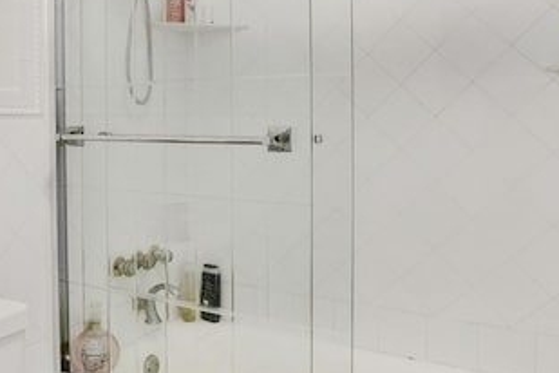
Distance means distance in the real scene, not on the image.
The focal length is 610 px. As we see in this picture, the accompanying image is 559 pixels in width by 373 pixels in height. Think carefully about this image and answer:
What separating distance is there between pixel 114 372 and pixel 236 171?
70cm

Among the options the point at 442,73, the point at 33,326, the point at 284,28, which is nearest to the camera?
the point at 284,28

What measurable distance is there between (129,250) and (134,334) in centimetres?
23

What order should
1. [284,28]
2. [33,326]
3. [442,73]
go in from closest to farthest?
[284,28], [33,326], [442,73]

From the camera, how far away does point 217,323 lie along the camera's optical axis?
156 centimetres

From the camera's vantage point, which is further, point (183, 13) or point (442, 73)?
point (442, 73)

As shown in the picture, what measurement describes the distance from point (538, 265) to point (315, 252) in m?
0.81

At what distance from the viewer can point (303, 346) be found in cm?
149

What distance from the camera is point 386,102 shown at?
2071 millimetres

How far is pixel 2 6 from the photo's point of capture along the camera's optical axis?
59.7 inches

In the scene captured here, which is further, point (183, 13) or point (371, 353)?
point (371, 353)

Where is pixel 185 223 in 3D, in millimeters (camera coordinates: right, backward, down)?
(-249, -1585, 96)

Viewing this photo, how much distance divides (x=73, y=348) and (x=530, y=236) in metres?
1.37

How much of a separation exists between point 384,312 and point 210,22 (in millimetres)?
1171

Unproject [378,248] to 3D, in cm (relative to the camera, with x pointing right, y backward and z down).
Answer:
(31, -213, 20)

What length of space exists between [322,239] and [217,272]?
0.27 metres

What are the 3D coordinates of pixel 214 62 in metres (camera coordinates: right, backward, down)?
(-0.16, -1.46, -0.30)

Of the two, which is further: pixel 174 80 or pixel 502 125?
pixel 502 125

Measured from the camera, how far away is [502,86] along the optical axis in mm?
1936

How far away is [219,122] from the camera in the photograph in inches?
58.7

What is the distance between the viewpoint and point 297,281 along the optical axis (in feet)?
4.83

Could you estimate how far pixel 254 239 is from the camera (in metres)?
1.50

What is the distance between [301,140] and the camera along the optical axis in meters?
1.41
